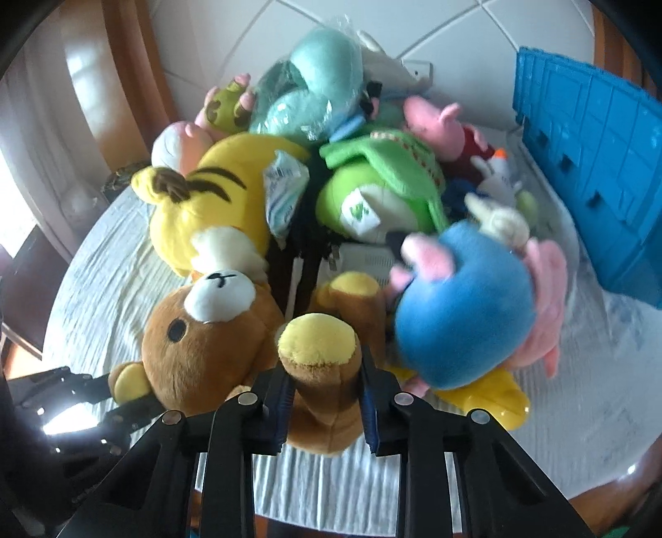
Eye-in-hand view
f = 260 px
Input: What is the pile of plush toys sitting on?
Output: The plush toys are on a round table with a whitish cover.
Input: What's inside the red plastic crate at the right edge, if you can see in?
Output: The crate is blue, and its inside isn't visible.
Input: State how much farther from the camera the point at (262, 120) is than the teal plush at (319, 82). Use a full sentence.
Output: Measured from the camera, the point at (262, 120) sits behind the teal plush at (319, 82) by 7.4 cm.
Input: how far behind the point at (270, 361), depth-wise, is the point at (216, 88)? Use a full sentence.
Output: The point at (216, 88) is farther from the camera than the point at (270, 361) by 33.6 cm.
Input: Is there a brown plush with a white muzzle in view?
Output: Yes, there's a brown plush with a white muzzle at the front left of the pile.
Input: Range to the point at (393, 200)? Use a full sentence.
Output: From the look of it, the point at (393, 200) is 21.7 cm from the camera.
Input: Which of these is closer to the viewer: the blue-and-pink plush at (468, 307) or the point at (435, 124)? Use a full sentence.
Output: Between the blue-and-pink plush at (468, 307) and the point at (435, 124), the one more in the foreground is the blue-and-pink plush.
